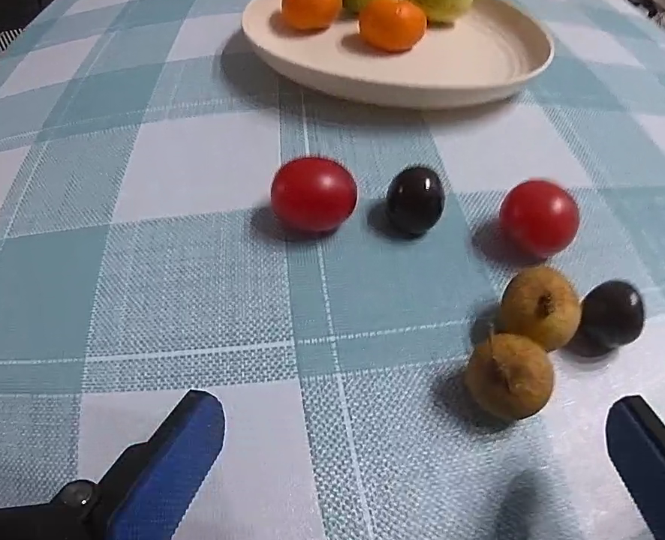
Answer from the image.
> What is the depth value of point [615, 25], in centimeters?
40.7 centimeters
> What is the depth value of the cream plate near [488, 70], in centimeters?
29.3 centimeters
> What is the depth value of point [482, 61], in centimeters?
30.3 centimeters
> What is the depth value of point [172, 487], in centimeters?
9.3 centimeters
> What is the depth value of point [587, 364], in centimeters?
16.3 centimeters
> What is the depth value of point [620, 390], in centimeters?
15.4 centimeters
